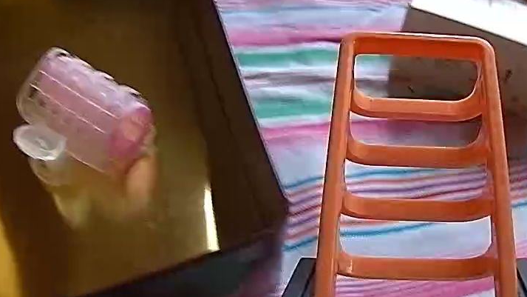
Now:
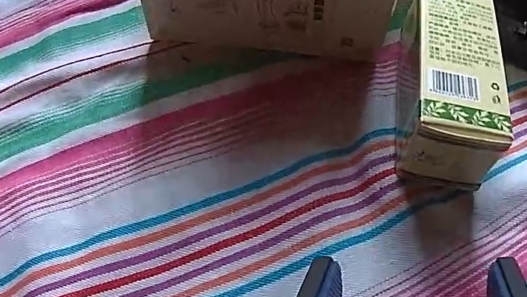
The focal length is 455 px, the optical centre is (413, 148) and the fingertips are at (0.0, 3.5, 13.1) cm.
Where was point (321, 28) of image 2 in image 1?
[504, 87]
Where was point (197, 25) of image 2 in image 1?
[428, 70]
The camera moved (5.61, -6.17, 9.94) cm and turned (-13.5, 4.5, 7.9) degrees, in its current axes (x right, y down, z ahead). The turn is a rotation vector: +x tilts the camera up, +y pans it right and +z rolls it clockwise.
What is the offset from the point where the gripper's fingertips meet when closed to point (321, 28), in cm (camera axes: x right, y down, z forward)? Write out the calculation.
Same point in image 1: (504, 87)
Lens distortion: small
Corrected for the turn = (504, 87) rotated by (13.5, -4.5, -7.9) degrees = (455, -37)
Parallax in x = 455 - 321 = 134 px
Pixels from centre = 455 - 413 = 42 px
Depth = (focal length * move right - pixels from centre * move ahead) / parallax = (455 * 5.61 - 42 * 9.94) / 134 = (2552.55 - 417.48) / 134 = 2135.07 / 134 = 15.9 cm
Right of the camera = (x - centre x) * depth / focal length = (321 - 413) * 15.9 / 455 = -3.2 cm
Down from the camera = (y - centre y) * depth / focal length = (28 - 148) * 15.9 / 455 = -4.2 cm
Offset = (right, down, depth) - fingertips = (-3.2, -4.2, 15.9) - (0.0, 3.5, 13.1) = (-3.2, -7.7, 2.8) cm
Between the fingers? no
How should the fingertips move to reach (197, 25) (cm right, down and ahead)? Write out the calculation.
Same point in image 1: (428, 70)
Lens distortion: too large to triangulate
Depth ≈ 15.2 cm
Right of the camera ≈ -8.1 cm
Down from the camera ≈ -4.6 cm
Offset = (right, down, depth) - fingertips = (-8.1, -4.6, 15.2) - (0.0, 3.5, 13.1) = (-8.1, -8.1, 2.1) cm
Between the fingers? no
